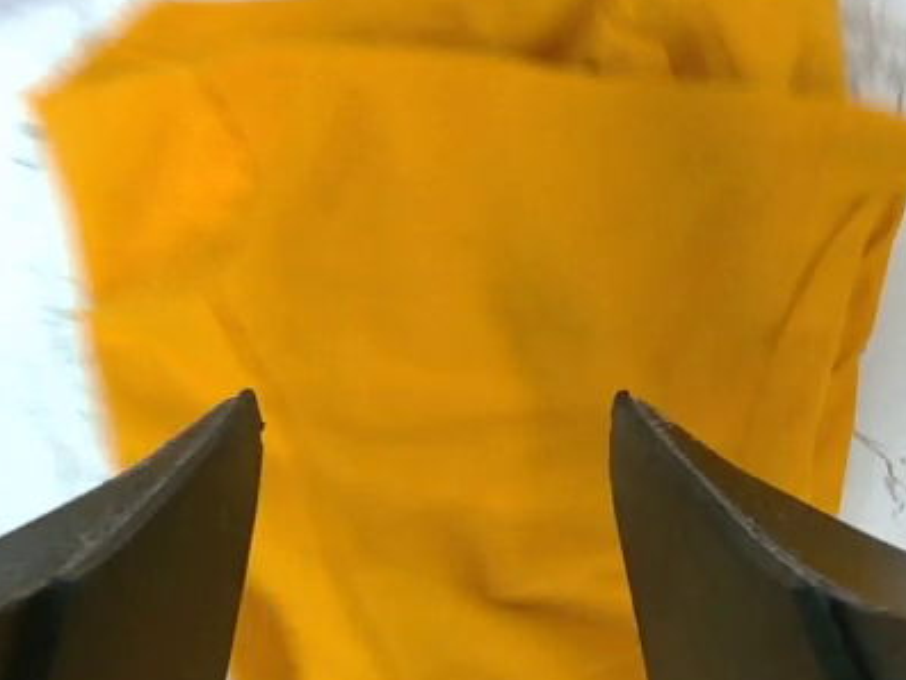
the cloth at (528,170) sideways distance from gripper = 25 mm right
jaw tips to the cloth forward along the gripper's axis = 97 mm
